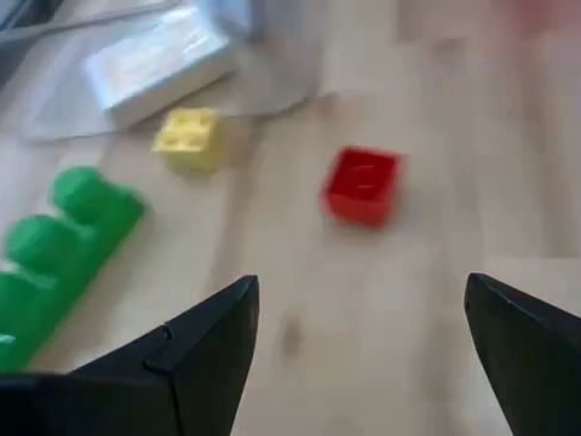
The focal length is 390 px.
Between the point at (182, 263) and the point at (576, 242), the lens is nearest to the point at (576, 242).
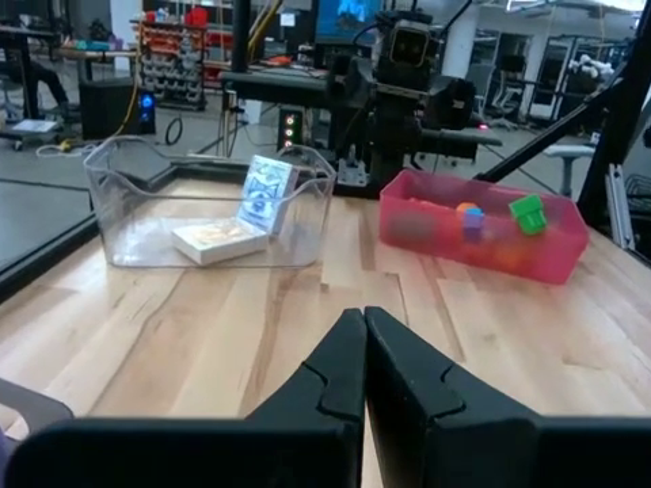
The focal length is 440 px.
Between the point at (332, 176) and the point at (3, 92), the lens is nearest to the point at (332, 176).
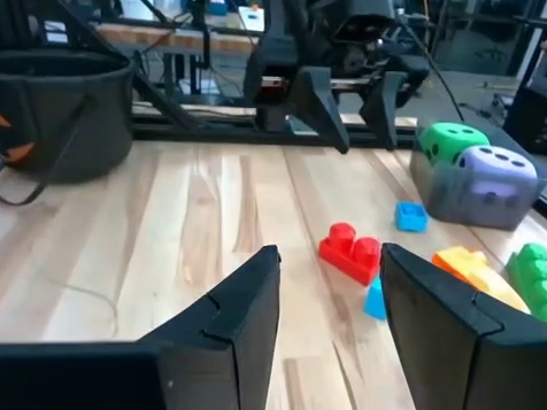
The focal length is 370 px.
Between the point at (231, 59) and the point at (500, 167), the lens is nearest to the point at (500, 167).
